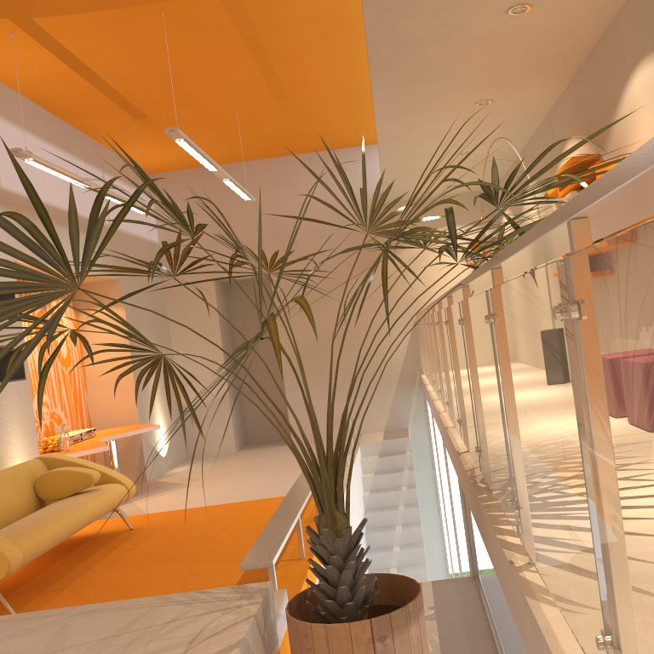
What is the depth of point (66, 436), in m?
7.297
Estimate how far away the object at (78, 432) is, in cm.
837.5
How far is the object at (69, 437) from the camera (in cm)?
802.0
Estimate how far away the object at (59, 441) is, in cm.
802.0
